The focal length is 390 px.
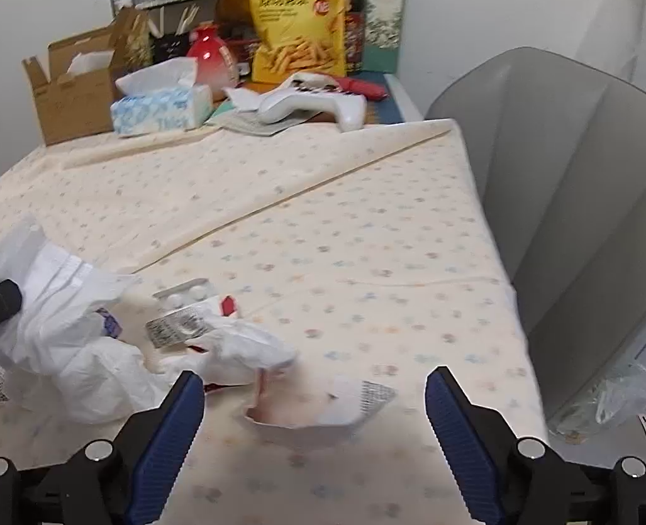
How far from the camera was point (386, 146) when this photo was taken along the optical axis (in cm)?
43.6

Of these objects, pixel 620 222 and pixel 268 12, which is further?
pixel 268 12

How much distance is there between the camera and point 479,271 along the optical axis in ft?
0.97

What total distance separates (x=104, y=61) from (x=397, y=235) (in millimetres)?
526

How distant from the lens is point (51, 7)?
73.0 centimetres

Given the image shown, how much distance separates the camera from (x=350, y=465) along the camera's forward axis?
0.18 m

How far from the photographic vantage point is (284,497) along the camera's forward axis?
0.17 meters

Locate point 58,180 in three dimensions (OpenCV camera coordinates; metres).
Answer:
(-0.345, -0.110, 0.414)

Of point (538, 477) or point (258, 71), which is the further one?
point (258, 71)

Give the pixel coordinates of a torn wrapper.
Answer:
(328, 408)

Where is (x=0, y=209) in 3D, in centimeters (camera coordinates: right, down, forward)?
(-42.2, -7.3, 37.3)

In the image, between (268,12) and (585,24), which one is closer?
(268,12)

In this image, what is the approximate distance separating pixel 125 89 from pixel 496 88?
581 millimetres

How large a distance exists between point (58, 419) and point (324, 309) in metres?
0.19

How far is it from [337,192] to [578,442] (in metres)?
1.03

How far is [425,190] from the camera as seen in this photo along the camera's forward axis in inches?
15.42

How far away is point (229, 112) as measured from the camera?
547 millimetres

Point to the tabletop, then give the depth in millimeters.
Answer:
(353, 281), 284 millimeters

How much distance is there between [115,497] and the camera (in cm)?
5.8
